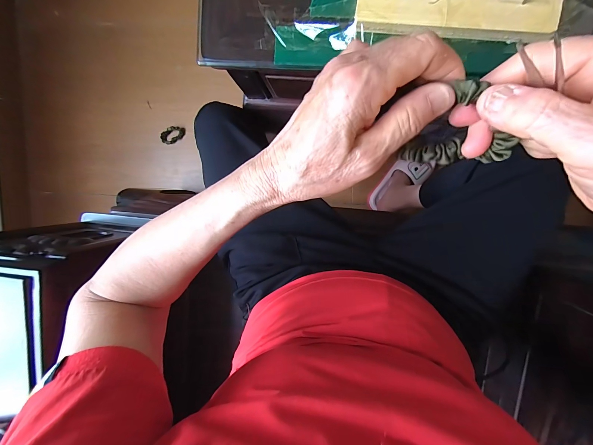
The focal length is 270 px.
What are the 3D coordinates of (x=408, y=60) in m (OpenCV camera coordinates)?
(0.056, -0.081, 0.134)

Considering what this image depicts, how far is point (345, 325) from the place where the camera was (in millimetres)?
292

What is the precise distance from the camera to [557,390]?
39.7 centimetres

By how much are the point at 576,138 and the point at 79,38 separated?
1324 mm

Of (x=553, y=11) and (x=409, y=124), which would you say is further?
(x=553, y=11)

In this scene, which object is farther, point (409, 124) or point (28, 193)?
point (28, 193)

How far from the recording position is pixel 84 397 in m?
0.160

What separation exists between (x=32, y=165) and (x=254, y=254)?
111.6 centimetres

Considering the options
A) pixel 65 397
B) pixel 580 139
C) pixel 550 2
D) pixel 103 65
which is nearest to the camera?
pixel 580 139

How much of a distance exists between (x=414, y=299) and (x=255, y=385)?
0.740 feet

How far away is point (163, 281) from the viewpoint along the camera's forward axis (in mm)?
229

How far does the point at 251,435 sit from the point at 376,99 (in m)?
0.199

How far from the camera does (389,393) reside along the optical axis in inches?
7.85

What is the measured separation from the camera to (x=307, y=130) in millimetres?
154

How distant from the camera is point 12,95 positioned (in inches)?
35.12

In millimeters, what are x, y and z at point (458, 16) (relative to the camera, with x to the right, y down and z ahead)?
(157, -199, 259)

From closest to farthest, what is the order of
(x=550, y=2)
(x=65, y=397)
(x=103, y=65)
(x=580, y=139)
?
(x=580, y=139)
(x=65, y=397)
(x=550, y=2)
(x=103, y=65)

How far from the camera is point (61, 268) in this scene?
325 mm

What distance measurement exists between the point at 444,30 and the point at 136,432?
40.9 cm

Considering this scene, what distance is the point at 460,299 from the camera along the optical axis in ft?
1.239

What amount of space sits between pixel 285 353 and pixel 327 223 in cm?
22.4

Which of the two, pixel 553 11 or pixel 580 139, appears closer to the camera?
pixel 580 139

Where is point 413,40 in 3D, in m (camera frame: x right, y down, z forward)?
(0.059, -0.091, 0.135)
